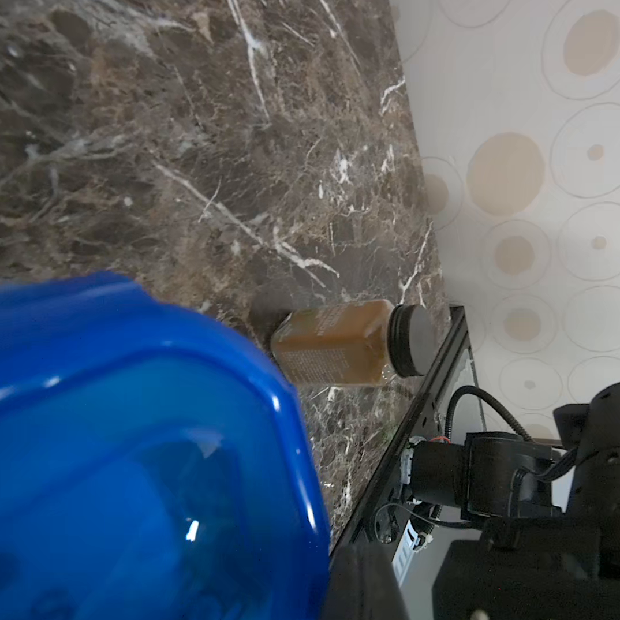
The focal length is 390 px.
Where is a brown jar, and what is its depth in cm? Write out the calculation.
Pixel: (335, 346)
Edges: (348, 303), (357, 384)
Apparent size = √((357 - 348)² + (384 - 303)²) = 81 px
Actual size ≈ 5.0 cm
Depth = focal length · actual size / apparent size = 390 · 5.0 / 81 = 24.1 cm
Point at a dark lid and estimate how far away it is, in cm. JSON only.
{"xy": [411, 343], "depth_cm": 22.7}
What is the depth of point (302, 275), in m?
0.309
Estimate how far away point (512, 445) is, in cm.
36.5
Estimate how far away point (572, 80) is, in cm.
47.4
